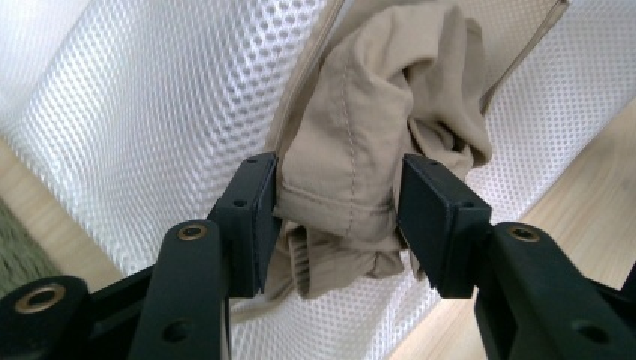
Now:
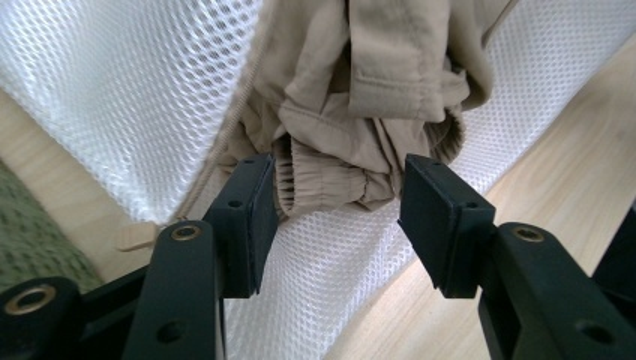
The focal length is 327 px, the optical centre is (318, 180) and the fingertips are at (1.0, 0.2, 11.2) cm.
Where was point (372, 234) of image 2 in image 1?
[380, 299]
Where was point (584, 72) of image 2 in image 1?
[586, 133]
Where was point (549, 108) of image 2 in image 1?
[553, 167]
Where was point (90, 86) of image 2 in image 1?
[113, 169]
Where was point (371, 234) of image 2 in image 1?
[378, 299]
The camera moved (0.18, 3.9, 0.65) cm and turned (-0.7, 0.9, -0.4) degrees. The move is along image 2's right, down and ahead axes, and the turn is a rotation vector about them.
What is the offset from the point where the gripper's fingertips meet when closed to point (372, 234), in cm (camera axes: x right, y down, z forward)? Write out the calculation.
Same point in image 1: (380, 299)
Lens distortion: small
Corrected for the turn = (380, 299) rotated by (0.7, -0.9, 0.4) degrees = (374, 295)
Parallax in y = 295 - 234 = 61 px
Pixels from centre = 295 - 180 = 115 px
Depth = (focal length · move down - pixels from centre · move ahead) / parallax = (327 · 3.9 - 115 · 0.65) / 61 = (1275.3 - 74.75) / 61 = 1200.55 / 61 = 19.7 cm
Right of the camera = (x - centre x) · depth / focal length = (372 - 318) · 19.7 / 327 = 3.3 cm
Down from the camera = (y - centre y) · depth / focal length = (234 - 180) · 19.7 / 327 = 3.3 cm
Offset = (right, down, depth) - fingertips = (3.3, 3.3, 19.7) - (1.0, 0.2, 11.2) = (2.3, 3.1, 8.5) cm
Would closing now pinch that exact spot? no
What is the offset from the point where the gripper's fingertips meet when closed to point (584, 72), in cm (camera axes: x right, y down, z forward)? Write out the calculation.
Same point in image 1: (586, 133)
Lens distortion: small
Corrected for the turn = (586, 133) rotated by (0.7, -0.9, 0.4) degrees = (578, 131)
Parallax in y = 131 - 72 = 59 px
Pixels from centre = 131 - 180 = -49 px
Depth = (focal length · move down - pixels from centre · move ahead) / parallax = (327 · 3.9 - (-49) · 0.65) / 59 = (1275.3 - (-31.85)) / 59 = 1307.15 / 59 = 22.2 cm
Right of the camera ≈ 18.3 cm
Down from the camera ≈ -7.4 cm
Offset = (right, down, depth) - fingertips = (18.3, -7.4, 22.2) - (1.0, 0.2, 11.2) = (17.3, -7.6, 11.0) cm
Would closing now pinch that exact spot? no
